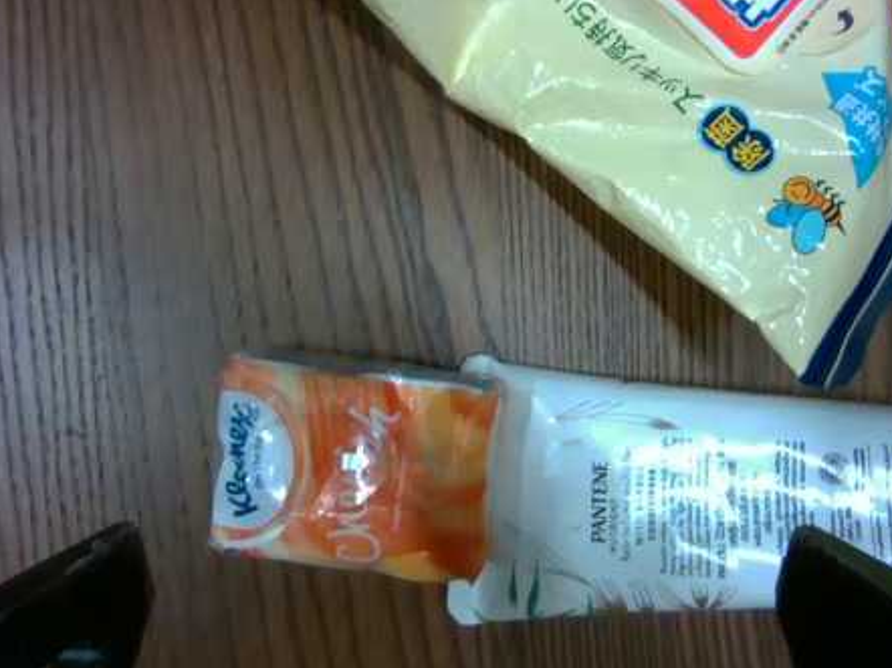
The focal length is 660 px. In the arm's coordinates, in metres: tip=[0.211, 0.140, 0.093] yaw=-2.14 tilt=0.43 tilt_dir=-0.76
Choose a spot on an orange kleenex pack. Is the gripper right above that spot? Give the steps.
Orange kleenex pack: at (350, 485)
Going straight down, the gripper lands at: (437, 459)
Error right in the image ≈ -0.022 m
Error up in the image ≈ -0.006 m
Image right, in the arm's axes = (cos(yaw), sin(yaw)) = (cos(-2.14), sin(-2.14)) = (-0.539, -0.842)
Image up, in the arm's axes = (-sin(yaw), cos(yaw)) = (0.842, -0.539)
Move = error right * image right + error up * image up = -0.022 * (-0.539, -0.842) + (-0.006) * (0.842, -0.539) = (0.007, 0.022) m
New position = tip + move = (0.211, 0.140) + (0.007, 0.022) = (0.218, 0.162) m
Length of the move = sqrt(0.007^2 + 0.022^2) = 0.023 m
Lined up (within 0.02 m)? 0.023 >= 0.02, so no
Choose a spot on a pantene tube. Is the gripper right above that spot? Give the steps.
Pantene tube: at (830, 507)
Going straight down, the gripper lands at: (437, 459)
Error right in the image ≈ 0.101 m
Error up in the image ≈ -0.014 m
Image right, in the arm's axes = (cos(yaw), sin(yaw)) = (cos(-2.14), sin(-2.14)) = (-0.539, -0.842)
Image up, in the arm's axes = (-sin(yaw), cos(yaw)) = (0.842, -0.539)
Move = error right * image right + error up * image up = 0.101 * (-0.539, -0.842) + (-0.014) * (0.842, -0.539) = (-0.066, -0.077) m
New position = tip + move = (0.211, 0.140) + (-0.066, -0.077) = (0.145, 0.063) m
Length of the move = sqrt((-0.066)^2 + (-0.077)^2) = 0.101 m
Lined up (within 0.02 m)? 0.101 >= 0.02, so no
